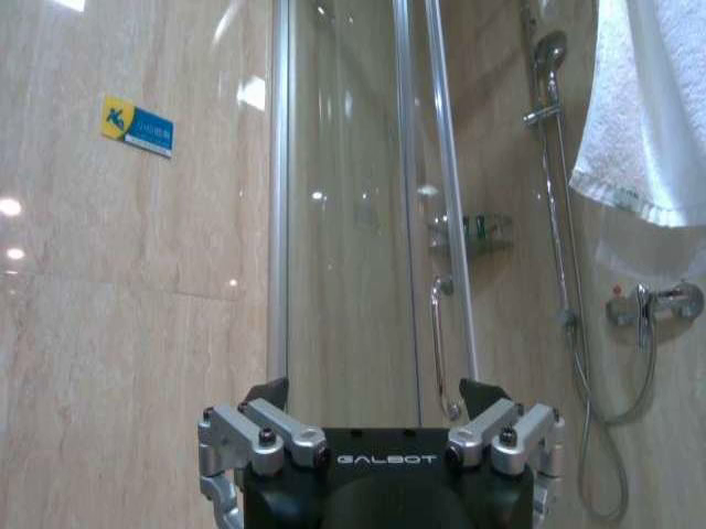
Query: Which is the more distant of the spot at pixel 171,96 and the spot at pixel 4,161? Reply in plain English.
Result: Checking the spot at pixel 171,96 against the spot at pixel 4,161, the farther from the camera turns out to be the spot at pixel 171,96.
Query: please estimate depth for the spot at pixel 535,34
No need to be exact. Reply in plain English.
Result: Relative to the camera, the spot at pixel 535,34 sits at a depth of 1183 millimeters.
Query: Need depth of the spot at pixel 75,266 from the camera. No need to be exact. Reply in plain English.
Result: The spot at pixel 75,266 is at a depth of 601 millimeters.
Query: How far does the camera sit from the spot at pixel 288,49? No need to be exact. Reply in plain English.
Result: From where the picture was taken, the spot at pixel 288,49 is about 971 millimeters away.
